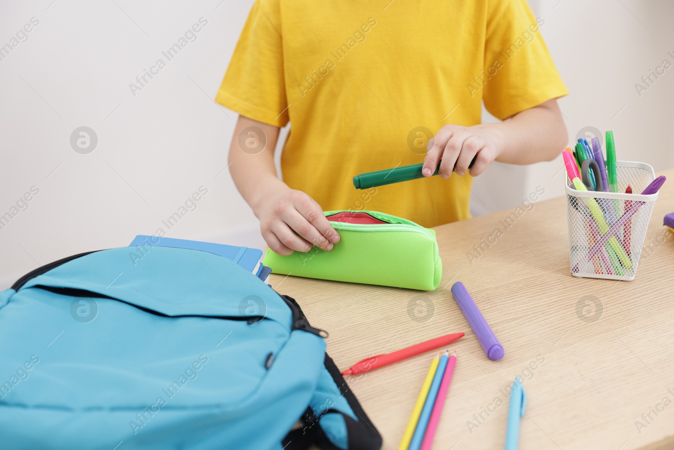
Operator: Is the blue notebook seen at (211, 247) set back farther from the camera than the purple marker seen at (477, 322)?
Robot: yes
Operator: Could you tell me how far apart the surface at (546, 327) and the green marker seen at (394, 175) really are? [millimeters] Tell me briefly.
Robot: Close to 230 millimeters.
Operator: I need to know which of the green pencil case seen at (369, 254) and the surface at (196, 283) is farther from the camera. Answer in a sentence.
Robot: The green pencil case seen at (369, 254) is further.
Operator: Can you measure the green pencil case seen at (369, 254) to the purple marker seen at (477, 322)? [millimeters] Answer in a sentence.
Robot: That's roughly 137 millimeters.
Operator: Tell me the distance from the viewpoint to the green marker seen at (394, 175). [millimeters] Answer in a sentence.
Robot: The camera is 648 millimeters from the green marker seen at (394, 175).
Operator: Depth of the surface at (655, 279) from the viewer? [millimeters] Tell me briefly.
Robot: 608 millimeters.
Operator: Straight-line distance, the surface at (605, 214) to the surface at (196, 283)? [millimeters] Answer in a sentence.
Robot: I'd say 425 millimeters.
Operator: Find the depth of the surface at (605, 214). [millimeters] Tell me briefly.
Robot: Estimated at 598 millimeters.
